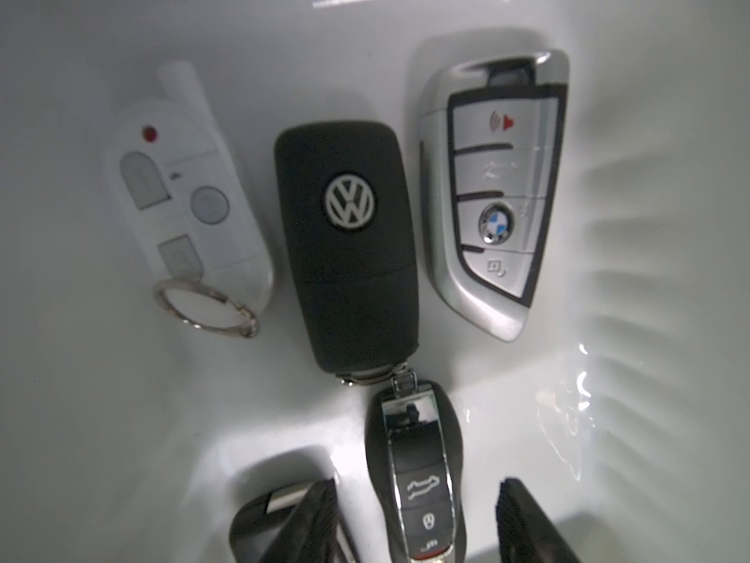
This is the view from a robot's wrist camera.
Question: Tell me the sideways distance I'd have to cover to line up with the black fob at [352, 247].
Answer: It comes to 1.6 centimetres left.

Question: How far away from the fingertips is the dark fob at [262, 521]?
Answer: Something like 5.4 centimetres.

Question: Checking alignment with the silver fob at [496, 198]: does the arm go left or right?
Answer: It's right for the silver fob at [496, 198].

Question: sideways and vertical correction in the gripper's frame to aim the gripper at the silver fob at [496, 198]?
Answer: Shift 2.3 centimetres right and 7.0 centimetres up.

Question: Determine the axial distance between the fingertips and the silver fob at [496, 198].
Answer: About 3.4 centimetres.

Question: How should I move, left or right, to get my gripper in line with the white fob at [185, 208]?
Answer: Easy: left.

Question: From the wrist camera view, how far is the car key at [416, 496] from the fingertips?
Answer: That's about 0.8 centimetres.

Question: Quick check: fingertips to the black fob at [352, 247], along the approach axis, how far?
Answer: Roughly 1.9 centimetres.

